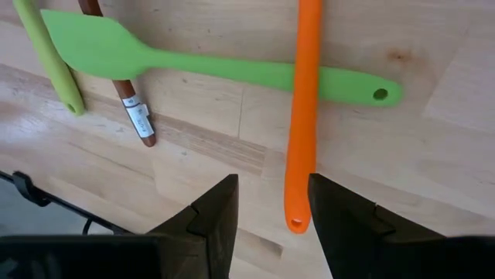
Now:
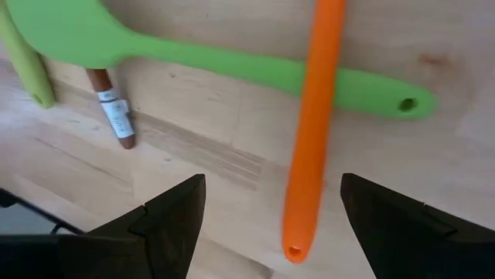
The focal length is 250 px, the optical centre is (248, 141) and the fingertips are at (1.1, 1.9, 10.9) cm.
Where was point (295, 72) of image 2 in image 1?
[286, 73]
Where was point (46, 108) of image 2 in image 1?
[78, 115]
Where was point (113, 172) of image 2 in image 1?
[137, 168]
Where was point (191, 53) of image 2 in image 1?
[199, 63]
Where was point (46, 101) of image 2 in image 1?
[78, 109]
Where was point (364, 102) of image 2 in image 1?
[345, 94]
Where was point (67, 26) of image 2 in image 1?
[98, 47]
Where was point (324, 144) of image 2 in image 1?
[313, 131]
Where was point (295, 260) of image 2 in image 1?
[297, 231]
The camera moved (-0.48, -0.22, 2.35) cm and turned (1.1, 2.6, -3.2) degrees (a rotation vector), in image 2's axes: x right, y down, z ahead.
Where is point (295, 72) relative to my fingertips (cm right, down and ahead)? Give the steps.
In image 1: (286, 73)
Lens distortion: small
Without the rotation = (286, 73) rotated by (-1.1, -2.6, 3.2) degrees = (278, 80)
Shift in x = 278 − 295 = -17 px
Pixels from centre = 278 − 248 = 30 px
Depth = (focal length × move right − pixels from centre × move ahead) ÷ shift = (250 × (-0.48) − 30 × 2.35) ÷ (-17) = (-120 − 70.5) ÷ (-17) = -190.5 ÷ (-17) = 11.2 cm
Right of the camera = (x − centre x) × depth ÷ focal length = (295 − 248) × 11.2 ÷ 250 = 2.1 cm
Down from the camera = (y − centre y) × depth ÷ focal length = (72 − 141) × 11.2 ÷ 250 = -3.1 cm
From the fingertips = (right, down, depth) − fingertips = (2.1, -3.1, 11.2) − (1.1, 1.9, 10.9) = (1.0, -5.0, 0.3) cm
If I closed now, would that point be between the fingertips? no
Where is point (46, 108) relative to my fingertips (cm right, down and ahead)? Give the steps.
In image 1: (78, 115)
Lens distortion: small
Without the rotation = (78, 115) rotated by (-1.1, -2.6, 3.2) degrees = (63, 109)
Shift in x = 63 − 46 = 17 px
Pixels from centre = 63 − 248 = -185 px
Depth = (focal length × move right − pixels from centre × move ahead) ÷ shift = (250 × (-0.48) − (-185) × 2.35) ÷ 17 = (-120 − (-434.75)) ÷ 17 = 314.75 ÷ 17 = 18.5 cm
Right of the camera ≈ -15.1 cm
Down from the camera ≈ -2.5 cm
From the fingertips = (right, down, depth) − fingertips = (-15.1, -2.5, 18.5) − (1.1, 1.9, 10.9) = (-16.2, -4.4, 7.6) cm
If I closed now, would that point be between the fingertips? no
